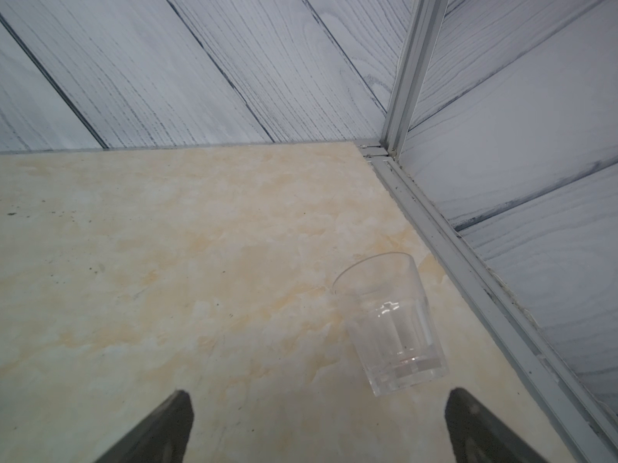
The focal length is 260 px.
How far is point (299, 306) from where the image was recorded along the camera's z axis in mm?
204

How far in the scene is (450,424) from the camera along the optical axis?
0.283 ft

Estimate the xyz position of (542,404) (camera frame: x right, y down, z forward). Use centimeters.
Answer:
(17.8, 12.3, 18.5)

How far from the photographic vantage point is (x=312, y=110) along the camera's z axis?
15.72 inches

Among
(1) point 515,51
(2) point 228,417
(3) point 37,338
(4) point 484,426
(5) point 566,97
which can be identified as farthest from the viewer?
(1) point 515,51

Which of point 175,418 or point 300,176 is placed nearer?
point 175,418

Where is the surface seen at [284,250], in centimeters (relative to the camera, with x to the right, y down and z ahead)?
(-2.3, 1.7, 24.2)

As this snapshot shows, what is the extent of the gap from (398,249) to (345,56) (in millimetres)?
276

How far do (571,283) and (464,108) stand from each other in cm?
21.9

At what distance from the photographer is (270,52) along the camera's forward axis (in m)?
0.345

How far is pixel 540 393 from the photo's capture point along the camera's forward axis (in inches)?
7.47

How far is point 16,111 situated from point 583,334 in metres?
0.633

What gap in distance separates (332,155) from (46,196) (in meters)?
0.310

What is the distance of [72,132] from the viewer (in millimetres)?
338

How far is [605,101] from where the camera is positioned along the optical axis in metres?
0.206

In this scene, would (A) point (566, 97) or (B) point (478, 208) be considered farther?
(B) point (478, 208)

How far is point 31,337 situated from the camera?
176 mm
